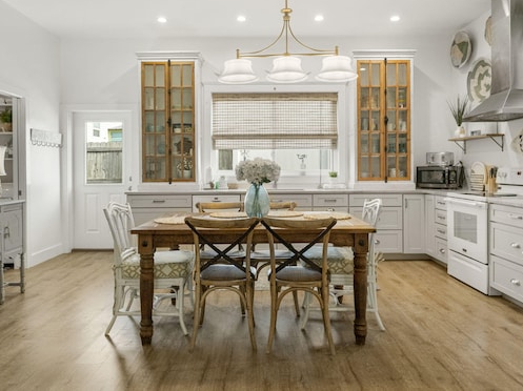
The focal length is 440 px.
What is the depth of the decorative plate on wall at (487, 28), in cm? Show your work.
Endpoints: (489, 15), (488, 45)
Real size: about 34.7 cm
Size in the image = sqrt((489 - 488)^2 + (45 - 15)^2) = 30 px
Distance from the camera = focal length * real size / size in the image = 440 * 34.7 / 30 = 508.9 cm
